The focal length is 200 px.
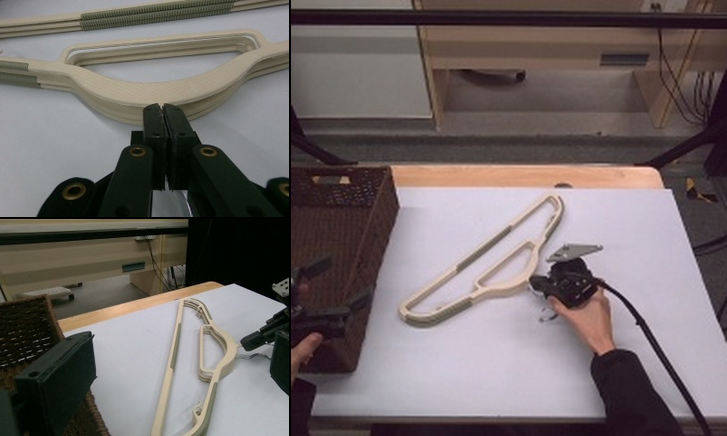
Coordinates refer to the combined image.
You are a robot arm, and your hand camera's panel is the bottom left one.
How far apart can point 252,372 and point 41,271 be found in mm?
1396

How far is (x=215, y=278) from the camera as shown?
145.4 centimetres

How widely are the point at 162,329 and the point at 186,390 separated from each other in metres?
0.177

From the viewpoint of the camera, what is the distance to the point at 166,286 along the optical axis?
1932mm

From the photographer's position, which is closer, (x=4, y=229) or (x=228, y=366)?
(x=228, y=366)

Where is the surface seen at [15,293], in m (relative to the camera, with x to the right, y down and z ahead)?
(-0.820, -0.221, 1.334)

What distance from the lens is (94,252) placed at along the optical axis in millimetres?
1433

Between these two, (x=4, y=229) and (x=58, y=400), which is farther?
(x=4, y=229)

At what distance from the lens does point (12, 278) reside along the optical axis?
50.53 inches

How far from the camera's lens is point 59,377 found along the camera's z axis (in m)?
0.069

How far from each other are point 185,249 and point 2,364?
1.714 meters

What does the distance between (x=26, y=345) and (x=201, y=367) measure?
1.033 ft

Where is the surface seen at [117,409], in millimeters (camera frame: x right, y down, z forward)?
(-39, 120, 294)

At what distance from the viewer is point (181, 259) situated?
179.9cm

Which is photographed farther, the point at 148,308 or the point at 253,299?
the point at 253,299

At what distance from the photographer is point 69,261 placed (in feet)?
4.564

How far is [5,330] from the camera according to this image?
339 mm
